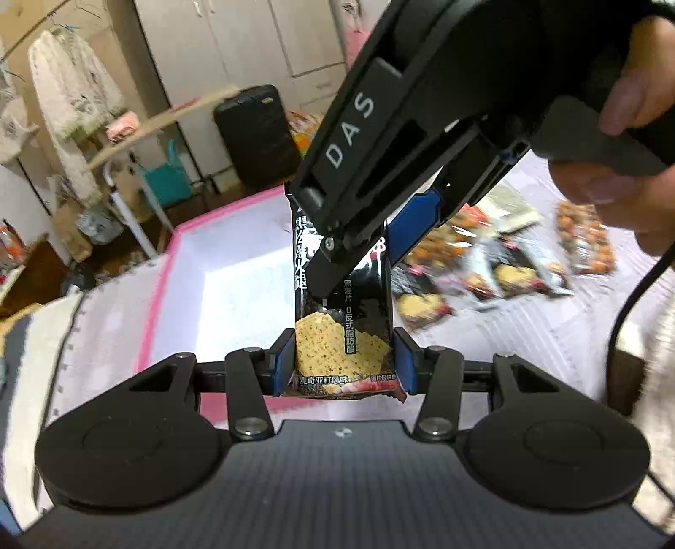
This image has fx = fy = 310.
lens-to-point at (91, 281) distance (inches)	38.2
the black suitcase near (257, 135) depth estimate (inches)	59.1
spatial distance the point at (181, 314) to the black cracker packet near (342, 334) (inches)	15.8
the point at (223, 125) ↔ the point at (232, 237) distance (inches)	46.2
camera depth of the black cracker packet near (342, 334) (inches)	5.3
